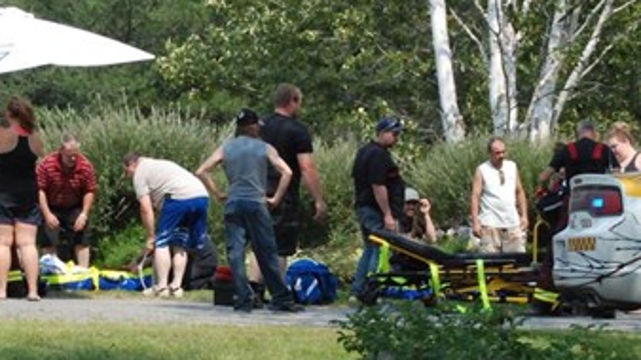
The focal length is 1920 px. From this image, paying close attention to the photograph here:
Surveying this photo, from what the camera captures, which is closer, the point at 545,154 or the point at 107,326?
the point at 107,326

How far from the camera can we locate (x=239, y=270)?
52.4ft

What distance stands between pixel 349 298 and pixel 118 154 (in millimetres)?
7326

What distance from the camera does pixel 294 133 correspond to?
1693 centimetres

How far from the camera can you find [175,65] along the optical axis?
35.2 m

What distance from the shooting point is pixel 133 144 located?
25.1 metres

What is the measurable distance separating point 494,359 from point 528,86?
29.2 m

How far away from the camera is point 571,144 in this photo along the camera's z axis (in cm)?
1833

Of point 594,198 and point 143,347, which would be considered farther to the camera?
point 594,198

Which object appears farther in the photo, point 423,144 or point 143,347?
point 423,144

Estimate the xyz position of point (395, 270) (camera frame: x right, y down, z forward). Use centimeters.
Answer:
(64, 77, 1655)

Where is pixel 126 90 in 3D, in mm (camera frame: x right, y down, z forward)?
(-5302, -2456, 52255)

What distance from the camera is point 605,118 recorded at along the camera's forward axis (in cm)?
3534

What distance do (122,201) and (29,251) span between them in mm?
7518

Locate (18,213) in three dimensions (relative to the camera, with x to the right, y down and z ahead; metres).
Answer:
(-2.60, 0.29, 16.50)

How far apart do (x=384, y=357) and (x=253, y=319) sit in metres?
6.11

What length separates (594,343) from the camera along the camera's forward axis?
31.7 feet

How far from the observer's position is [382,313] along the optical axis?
9568 mm

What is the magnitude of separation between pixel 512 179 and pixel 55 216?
4645 mm

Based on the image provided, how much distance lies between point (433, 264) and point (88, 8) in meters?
40.2

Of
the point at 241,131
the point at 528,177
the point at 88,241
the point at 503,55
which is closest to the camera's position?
the point at 241,131

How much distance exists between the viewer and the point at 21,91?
175 feet

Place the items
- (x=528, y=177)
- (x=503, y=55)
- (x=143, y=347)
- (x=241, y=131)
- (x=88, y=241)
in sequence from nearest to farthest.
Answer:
(x=143, y=347)
(x=241, y=131)
(x=88, y=241)
(x=528, y=177)
(x=503, y=55)
